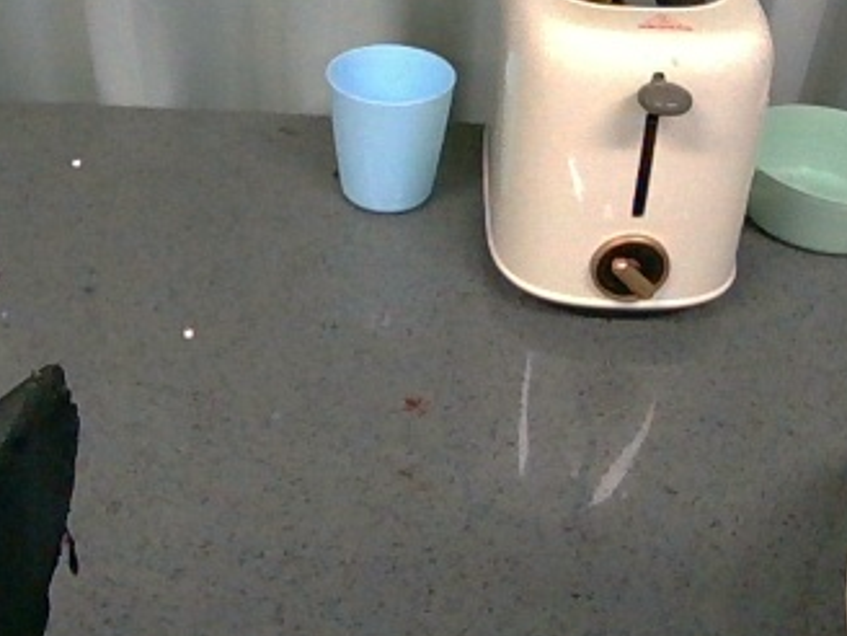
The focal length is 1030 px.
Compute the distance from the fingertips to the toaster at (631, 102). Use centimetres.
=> Distance is 39.8 cm.
